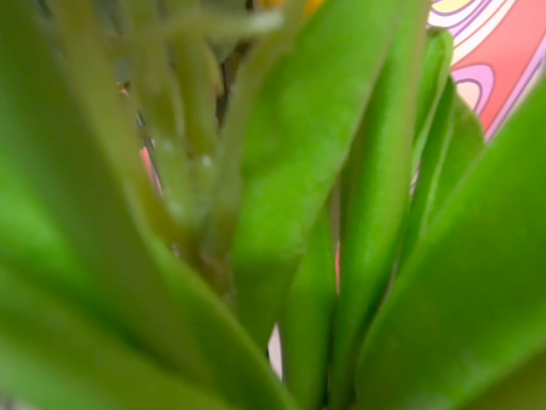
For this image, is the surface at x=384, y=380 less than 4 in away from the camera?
Yes
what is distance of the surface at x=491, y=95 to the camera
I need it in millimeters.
That's 415 mm.
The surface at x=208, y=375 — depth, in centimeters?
About 4.8 cm from the camera.
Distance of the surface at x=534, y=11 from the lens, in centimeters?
The camera is 39.1 cm from the surface at x=534, y=11.
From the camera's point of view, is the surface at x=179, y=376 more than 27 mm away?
Yes
